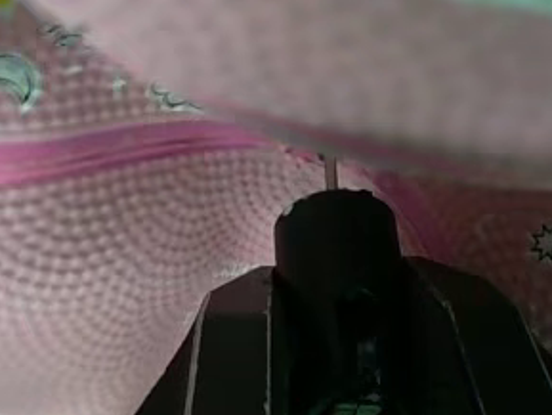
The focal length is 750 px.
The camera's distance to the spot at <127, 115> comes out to 4.0 in.
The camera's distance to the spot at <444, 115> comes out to 2.5 in.
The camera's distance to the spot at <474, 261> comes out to 4.1 in.
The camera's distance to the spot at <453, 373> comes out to 2.9 in.
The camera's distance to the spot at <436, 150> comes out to 2.7 in.
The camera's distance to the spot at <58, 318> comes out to 4.2 in.
